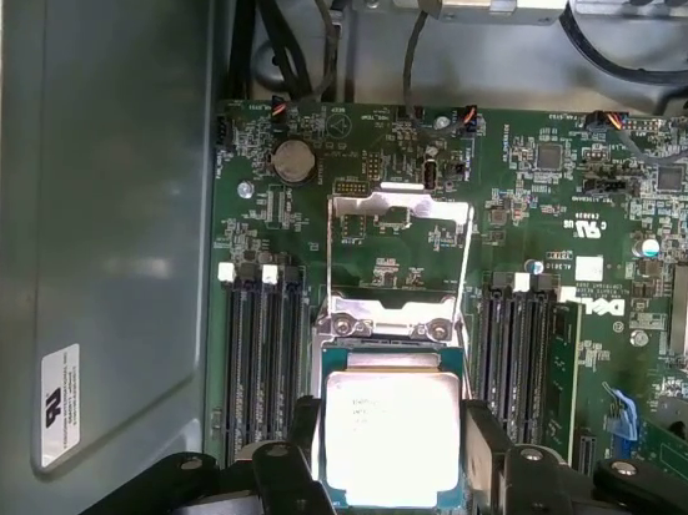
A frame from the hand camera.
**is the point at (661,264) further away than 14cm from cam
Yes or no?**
Yes

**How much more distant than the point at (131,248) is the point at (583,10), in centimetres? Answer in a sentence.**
The depth gap between the point at (131,248) and the farther point at (583,10) is 8.0cm.

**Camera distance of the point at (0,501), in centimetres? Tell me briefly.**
The point at (0,501) appears at a camera distance of 10.6cm.

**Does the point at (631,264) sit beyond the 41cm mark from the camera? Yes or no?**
No

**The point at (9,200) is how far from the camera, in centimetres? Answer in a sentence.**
The distance between the lens and the point at (9,200) is 10.1cm.

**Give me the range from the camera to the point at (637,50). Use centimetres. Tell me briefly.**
The point at (637,50) sits 24.7cm from the camera.

